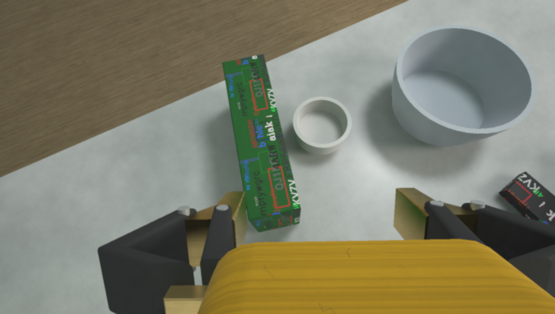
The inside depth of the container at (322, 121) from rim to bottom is 1.6 cm.
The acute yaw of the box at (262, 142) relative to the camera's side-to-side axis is 78 deg.
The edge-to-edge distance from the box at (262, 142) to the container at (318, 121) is 1.3 cm.
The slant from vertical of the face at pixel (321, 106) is 7 deg.
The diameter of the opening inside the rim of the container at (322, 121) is 4.4 cm.
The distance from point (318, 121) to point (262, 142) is 8.4 cm.
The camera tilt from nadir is 22 deg.
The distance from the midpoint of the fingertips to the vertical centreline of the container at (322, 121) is 9.6 cm.
